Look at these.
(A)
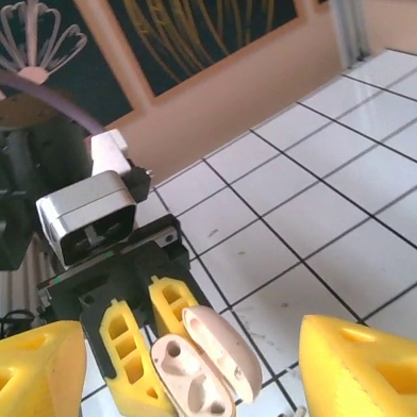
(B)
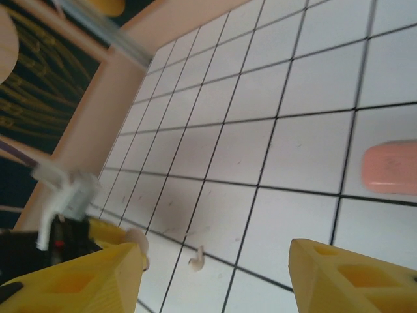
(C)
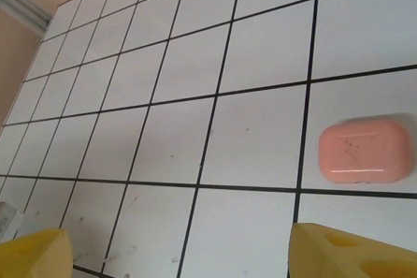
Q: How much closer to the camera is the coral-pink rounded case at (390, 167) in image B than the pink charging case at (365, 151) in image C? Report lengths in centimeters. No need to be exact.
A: 4
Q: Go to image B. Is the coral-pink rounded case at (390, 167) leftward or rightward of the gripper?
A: right
